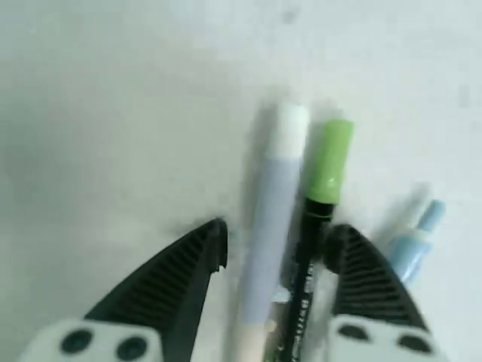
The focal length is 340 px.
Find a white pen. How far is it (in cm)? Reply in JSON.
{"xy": [275, 188], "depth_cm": 11.3}
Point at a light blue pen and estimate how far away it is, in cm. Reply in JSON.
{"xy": [414, 237], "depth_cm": 12.2}
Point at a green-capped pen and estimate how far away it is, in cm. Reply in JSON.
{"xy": [325, 162], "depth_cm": 11.4}
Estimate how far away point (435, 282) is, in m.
0.134
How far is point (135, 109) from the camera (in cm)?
11.2
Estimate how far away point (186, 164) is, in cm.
11.9
